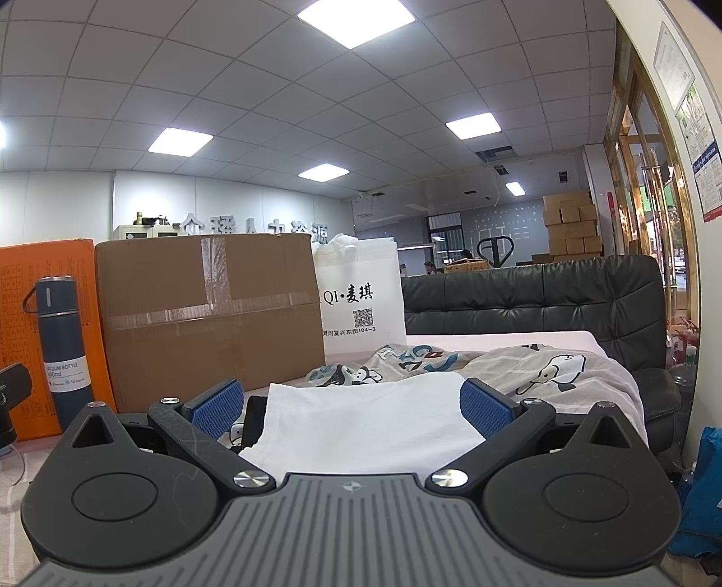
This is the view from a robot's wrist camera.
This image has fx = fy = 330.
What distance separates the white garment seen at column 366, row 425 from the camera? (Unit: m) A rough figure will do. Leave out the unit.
0.29
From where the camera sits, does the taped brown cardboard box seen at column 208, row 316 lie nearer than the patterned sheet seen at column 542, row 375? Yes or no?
no
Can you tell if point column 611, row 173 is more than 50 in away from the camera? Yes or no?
yes
